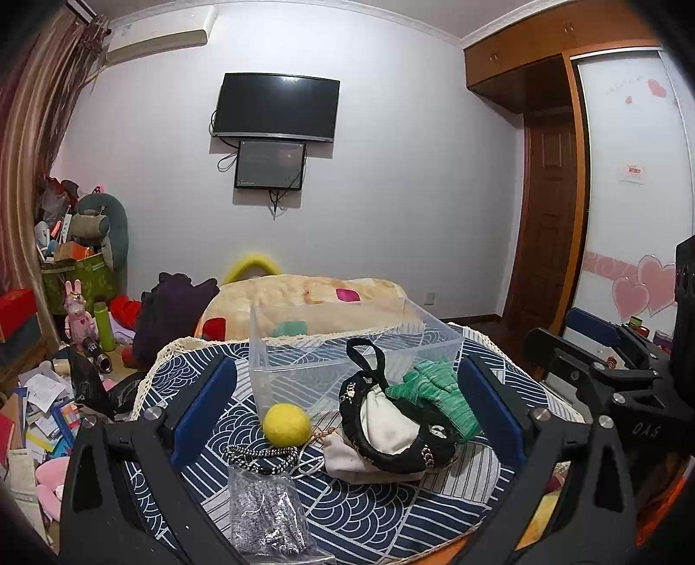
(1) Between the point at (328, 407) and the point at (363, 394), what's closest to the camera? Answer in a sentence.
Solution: The point at (363, 394) is the nearer one.
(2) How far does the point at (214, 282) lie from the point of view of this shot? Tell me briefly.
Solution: Looks like 34.7 in.
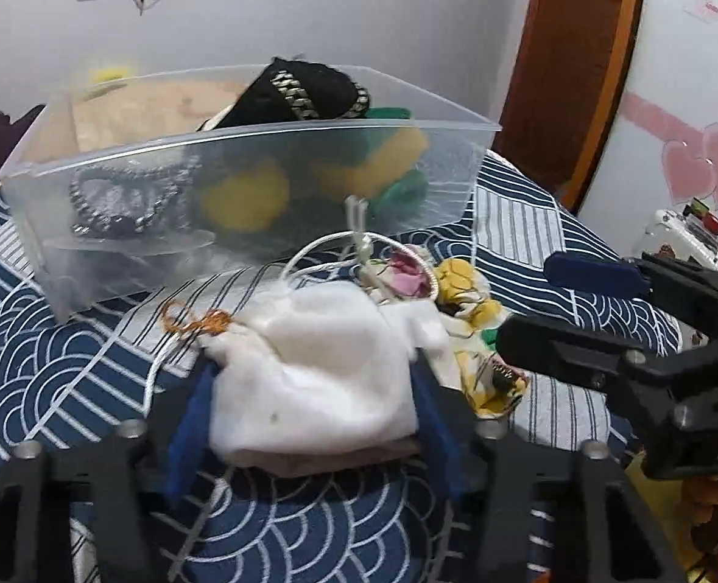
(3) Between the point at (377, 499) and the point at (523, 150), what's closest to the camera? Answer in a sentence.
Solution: The point at (377, 499) is the nearer one.
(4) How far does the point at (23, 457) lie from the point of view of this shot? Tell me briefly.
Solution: Looks like 2.0 in.
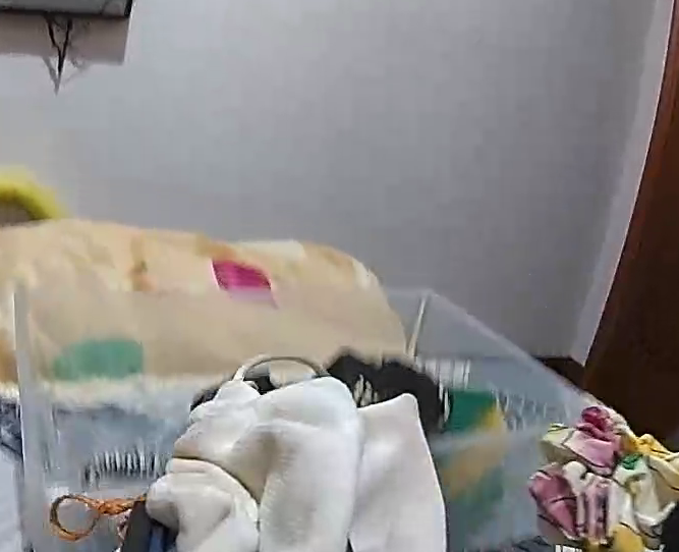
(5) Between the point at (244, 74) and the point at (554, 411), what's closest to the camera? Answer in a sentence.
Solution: The point at (554, 411) is the nearer one.
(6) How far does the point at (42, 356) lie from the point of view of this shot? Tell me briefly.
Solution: Looks like 11.7 in.
